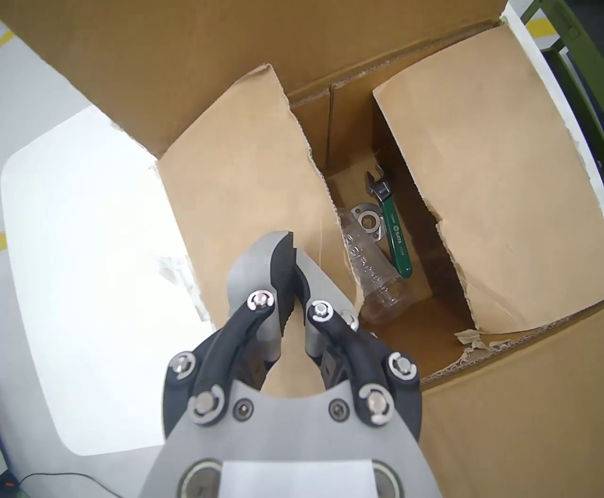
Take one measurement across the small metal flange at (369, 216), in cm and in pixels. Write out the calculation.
True span: about 5.6 cm
Opposite edges: (360, 204), (385, 235)
Span in pixels = sqrt((385 - 360)^2 + (235 - 204)^2) = 40 px
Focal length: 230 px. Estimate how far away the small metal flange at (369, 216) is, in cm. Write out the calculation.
Distance from the camera = focal length * true span / span in pixels = 230 * 5.6 / 40 = 32.2 cm
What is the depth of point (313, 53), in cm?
15.4
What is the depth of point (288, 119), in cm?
15.2
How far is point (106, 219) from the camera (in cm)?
36.2
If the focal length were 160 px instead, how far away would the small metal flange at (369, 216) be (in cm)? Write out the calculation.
Distance from the camera = focal length * true span / span in pixels = 160 * 5.6 / 40 = 22.4 cm
